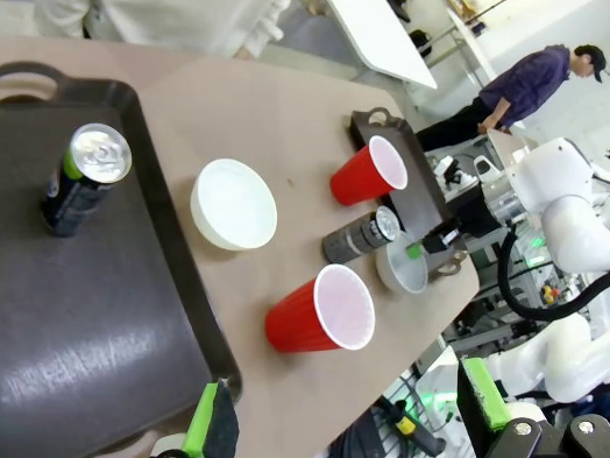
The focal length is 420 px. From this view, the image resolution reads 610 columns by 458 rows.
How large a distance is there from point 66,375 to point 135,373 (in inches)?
2.92

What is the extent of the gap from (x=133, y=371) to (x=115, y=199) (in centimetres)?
18.8

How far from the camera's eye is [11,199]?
1.109 feet

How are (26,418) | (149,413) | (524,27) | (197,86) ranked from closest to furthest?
1. (26,418)
2. (149,413)
3. (197,86)
4. (524,27)

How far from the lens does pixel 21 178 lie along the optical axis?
35.3cm

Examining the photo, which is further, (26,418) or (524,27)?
(524,27)

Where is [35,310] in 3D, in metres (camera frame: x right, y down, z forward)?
(-0.240, 0.073, 0.319)

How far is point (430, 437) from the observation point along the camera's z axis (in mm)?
690

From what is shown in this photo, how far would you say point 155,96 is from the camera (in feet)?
1.77

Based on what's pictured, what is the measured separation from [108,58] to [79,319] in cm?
34.8

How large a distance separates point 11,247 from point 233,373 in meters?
0.27

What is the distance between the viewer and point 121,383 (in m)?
0.36

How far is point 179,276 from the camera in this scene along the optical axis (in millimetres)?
463

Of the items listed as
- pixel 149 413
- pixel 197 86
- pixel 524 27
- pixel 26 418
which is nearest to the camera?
pixel 26 418

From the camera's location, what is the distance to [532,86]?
2027 mm

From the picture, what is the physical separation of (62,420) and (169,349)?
15.0cm

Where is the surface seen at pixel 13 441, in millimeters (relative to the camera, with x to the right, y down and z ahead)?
(-237, 173, 253)

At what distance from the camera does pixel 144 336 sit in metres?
0.41

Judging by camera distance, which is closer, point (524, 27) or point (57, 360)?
point (57, 360)

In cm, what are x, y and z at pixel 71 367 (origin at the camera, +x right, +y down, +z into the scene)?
(-21.4, 12.7, 33.2)

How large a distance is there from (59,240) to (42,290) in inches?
2.23

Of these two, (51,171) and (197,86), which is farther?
(197,86)

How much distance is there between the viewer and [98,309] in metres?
0.37
